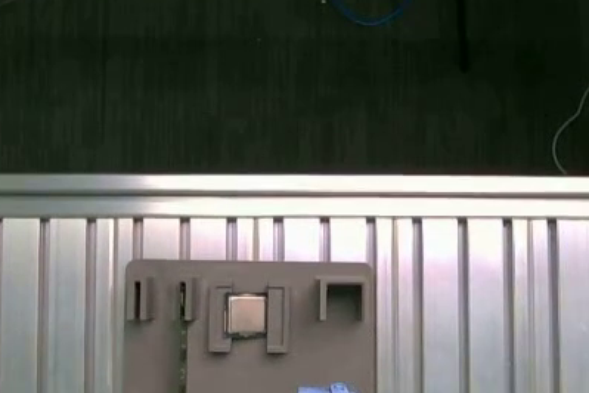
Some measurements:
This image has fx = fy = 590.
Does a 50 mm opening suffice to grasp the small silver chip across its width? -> Yes.
